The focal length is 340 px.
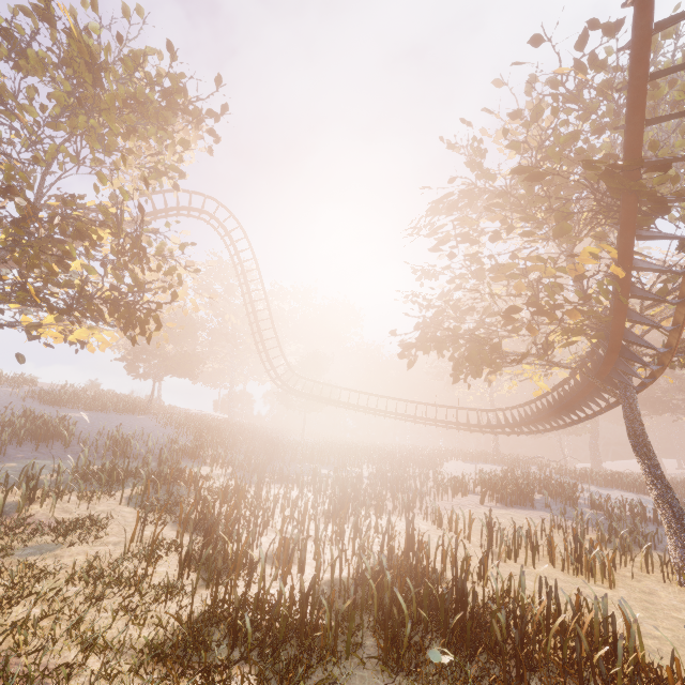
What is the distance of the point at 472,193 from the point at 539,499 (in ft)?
63.0

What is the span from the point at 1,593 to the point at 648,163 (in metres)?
16.8

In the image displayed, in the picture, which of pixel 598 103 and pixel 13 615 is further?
pixel 598 103

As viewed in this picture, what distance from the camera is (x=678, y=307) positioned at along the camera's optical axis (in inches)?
378

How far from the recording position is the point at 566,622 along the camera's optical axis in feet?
23.7

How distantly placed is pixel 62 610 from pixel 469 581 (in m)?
9.26

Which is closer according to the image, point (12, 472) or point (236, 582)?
point (236, 582)

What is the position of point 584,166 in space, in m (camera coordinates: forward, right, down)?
(8.14, 5.76, -4.18)

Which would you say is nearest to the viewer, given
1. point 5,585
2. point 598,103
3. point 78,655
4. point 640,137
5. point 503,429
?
point 78,655

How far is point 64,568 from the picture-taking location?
778cm

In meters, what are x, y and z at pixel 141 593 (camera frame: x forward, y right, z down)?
(6.95, -4.07, 5.09)

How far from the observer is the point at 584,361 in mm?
15383

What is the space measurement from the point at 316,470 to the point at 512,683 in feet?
42.4

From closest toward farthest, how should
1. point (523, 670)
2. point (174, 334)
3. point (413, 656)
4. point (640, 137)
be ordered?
point (523, 670) → point (413, 656) → point (640, 137) → point (174, 334)

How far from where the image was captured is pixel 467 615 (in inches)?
302

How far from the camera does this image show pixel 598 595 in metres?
9.35

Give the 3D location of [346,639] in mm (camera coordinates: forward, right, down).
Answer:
(6500, 71, 5637)

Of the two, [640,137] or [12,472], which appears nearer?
[640,137]

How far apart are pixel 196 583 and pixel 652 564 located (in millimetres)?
14285

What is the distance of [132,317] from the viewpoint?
1081 centimetres

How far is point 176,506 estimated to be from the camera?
12.2m

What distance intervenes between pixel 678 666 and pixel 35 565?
490 inches

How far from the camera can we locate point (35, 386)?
129ft
